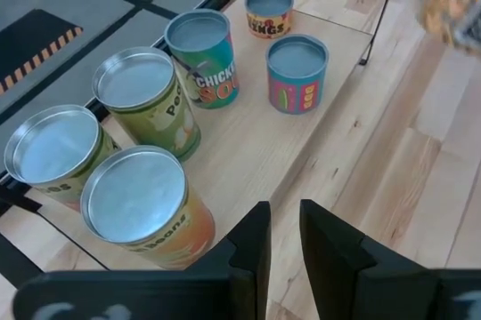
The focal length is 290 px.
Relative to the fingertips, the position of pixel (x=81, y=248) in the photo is lower.
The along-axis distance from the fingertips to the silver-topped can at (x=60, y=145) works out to 11 centimeters.
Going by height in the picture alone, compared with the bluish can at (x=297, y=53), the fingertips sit lower.
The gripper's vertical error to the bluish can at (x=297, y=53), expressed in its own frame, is 6 centimeters up.
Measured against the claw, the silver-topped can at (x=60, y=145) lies left.
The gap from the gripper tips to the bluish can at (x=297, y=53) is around 24 centimeters.
